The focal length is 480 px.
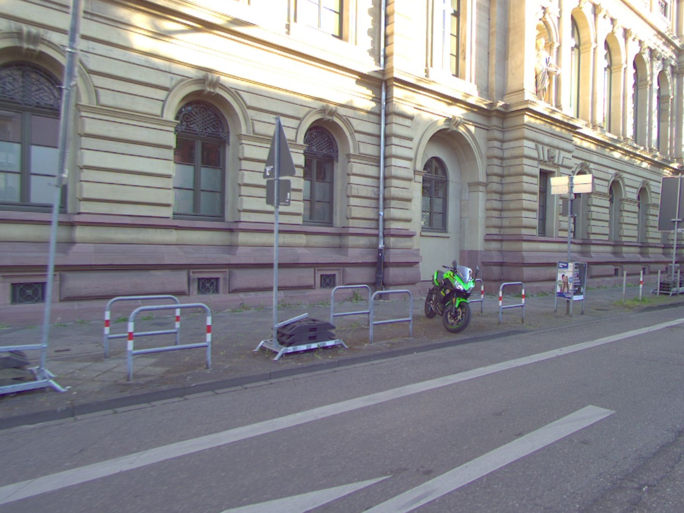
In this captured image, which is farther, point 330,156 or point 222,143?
point 330,156

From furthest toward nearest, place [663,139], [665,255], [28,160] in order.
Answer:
[663,139] > [665,255] > [28,160]

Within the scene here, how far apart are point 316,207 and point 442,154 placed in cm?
485

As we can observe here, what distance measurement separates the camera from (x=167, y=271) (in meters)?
9.24

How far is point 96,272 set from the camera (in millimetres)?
8526

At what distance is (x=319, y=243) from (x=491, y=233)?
610 centimetres

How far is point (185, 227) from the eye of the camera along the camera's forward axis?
389 inches

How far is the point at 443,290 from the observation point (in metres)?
8.67

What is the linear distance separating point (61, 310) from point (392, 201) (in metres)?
7.74

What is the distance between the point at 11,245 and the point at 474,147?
12.0 meters

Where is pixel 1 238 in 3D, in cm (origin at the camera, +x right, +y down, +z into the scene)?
(-555, -28, 808)

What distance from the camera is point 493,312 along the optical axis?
35.3 ft

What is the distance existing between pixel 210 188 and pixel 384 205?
4.49 metres

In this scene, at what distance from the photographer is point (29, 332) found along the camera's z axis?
23.6 feet

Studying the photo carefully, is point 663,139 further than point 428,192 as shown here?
Yes

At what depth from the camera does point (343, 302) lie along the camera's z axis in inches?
446

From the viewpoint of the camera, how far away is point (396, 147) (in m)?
12.5

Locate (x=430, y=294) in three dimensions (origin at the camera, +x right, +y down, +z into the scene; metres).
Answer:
(1.83, 0.74, 9.77)

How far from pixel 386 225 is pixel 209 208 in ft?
15.1

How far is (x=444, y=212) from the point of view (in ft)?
49.4

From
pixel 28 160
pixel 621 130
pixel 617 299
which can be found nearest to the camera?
pixel 28 160

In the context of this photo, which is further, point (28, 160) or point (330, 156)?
point (330, 156)

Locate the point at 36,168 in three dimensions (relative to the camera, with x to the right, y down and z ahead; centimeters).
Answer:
(-531, -147, 858)
